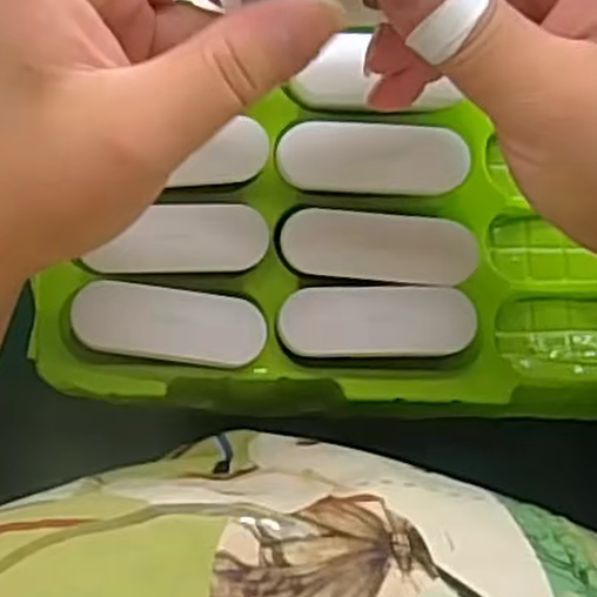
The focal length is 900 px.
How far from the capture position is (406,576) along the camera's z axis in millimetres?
234

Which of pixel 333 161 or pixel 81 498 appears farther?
pixel 333 161

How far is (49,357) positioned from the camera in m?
0.31

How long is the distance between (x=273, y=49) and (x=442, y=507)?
0.13 metres

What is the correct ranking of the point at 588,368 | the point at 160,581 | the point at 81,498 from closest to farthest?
1. the point at 160,581
2. the point at 81,498
3. the point at 588,368

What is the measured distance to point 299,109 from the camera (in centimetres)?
32.9

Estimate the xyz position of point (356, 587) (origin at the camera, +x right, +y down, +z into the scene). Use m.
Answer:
(0.013, 0.068, 0.232)

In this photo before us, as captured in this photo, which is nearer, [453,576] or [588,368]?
[453,576]

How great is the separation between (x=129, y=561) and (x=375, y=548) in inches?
2.40

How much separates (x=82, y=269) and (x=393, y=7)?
14.4 centimetres

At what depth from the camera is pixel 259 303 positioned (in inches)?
12.72

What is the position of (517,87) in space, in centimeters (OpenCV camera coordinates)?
(5.3, -5.2, 22.3)

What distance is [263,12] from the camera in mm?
212

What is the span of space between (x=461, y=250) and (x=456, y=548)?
0.11 m

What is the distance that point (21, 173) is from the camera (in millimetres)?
212

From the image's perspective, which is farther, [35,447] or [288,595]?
[35,447]

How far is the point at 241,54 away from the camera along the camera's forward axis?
212 mm

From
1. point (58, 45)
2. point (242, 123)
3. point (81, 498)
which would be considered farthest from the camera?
point (242, 123)

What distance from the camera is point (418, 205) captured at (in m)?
0.33

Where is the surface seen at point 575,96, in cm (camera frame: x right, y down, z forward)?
(6.5, -4.8, 22.0)

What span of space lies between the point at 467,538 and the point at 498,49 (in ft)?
0.41

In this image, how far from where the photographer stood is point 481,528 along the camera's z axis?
254 millimetres
